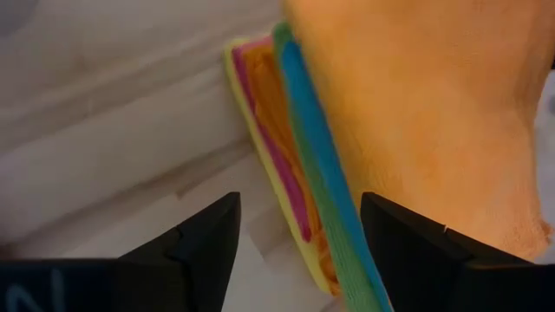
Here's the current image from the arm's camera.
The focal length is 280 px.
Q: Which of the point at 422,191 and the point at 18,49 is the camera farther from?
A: The point at 18,49
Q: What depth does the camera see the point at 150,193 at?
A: 18.3 centimetres
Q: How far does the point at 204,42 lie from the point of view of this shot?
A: 19.9 centimetres
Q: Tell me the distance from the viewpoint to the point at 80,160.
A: 17.1 centimetres
